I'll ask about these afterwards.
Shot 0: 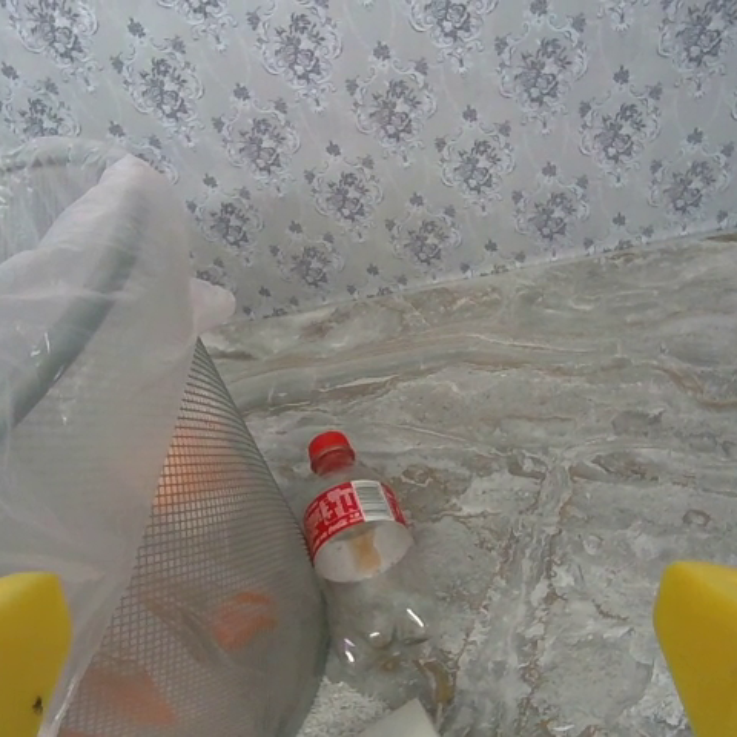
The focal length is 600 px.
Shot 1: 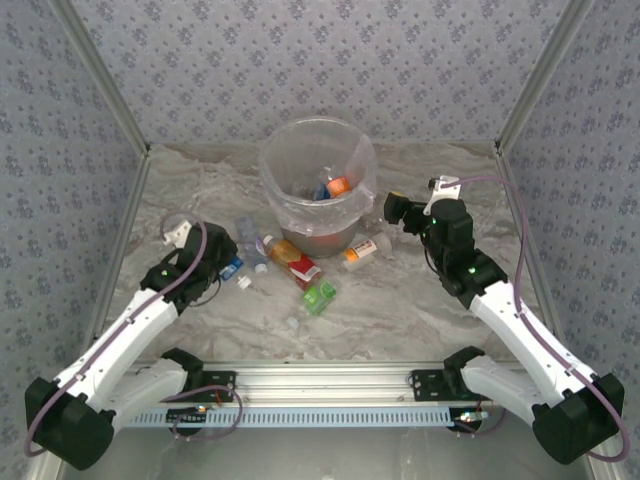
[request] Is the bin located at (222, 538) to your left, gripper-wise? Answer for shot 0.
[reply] Yep
